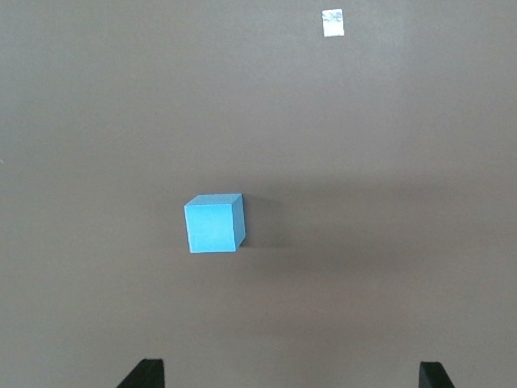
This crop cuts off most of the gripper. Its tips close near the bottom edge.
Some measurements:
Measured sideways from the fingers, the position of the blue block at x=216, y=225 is 11.8 cm to the left.
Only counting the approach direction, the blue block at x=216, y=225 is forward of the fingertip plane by 36.8 cm.
